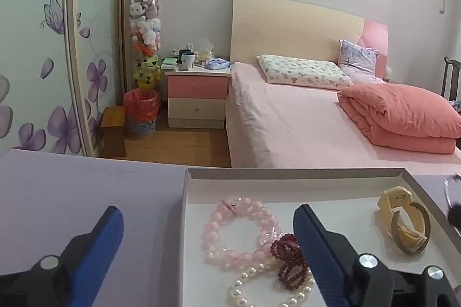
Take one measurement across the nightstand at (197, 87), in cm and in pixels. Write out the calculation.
Actual span ~ 46.2 cm
Edges: (196, 127), (198, 66)
Span in pixels = sqrt((198 - 196)**2 + (127 - 66)**2) = 61 px
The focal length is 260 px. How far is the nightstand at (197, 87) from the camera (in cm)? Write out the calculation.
Distance from the camera = focal length * actual span / span in pixels = 260 * 46.2 / 61 = 196.9 cm
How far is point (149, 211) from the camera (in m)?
0.276
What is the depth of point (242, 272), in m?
0.210
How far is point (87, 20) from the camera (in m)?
1.276
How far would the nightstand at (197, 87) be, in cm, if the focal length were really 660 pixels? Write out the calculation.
Distance from the camera = focal length * actual span / span in pixels = 660 * 46.2 / 61 = 499.9 cm
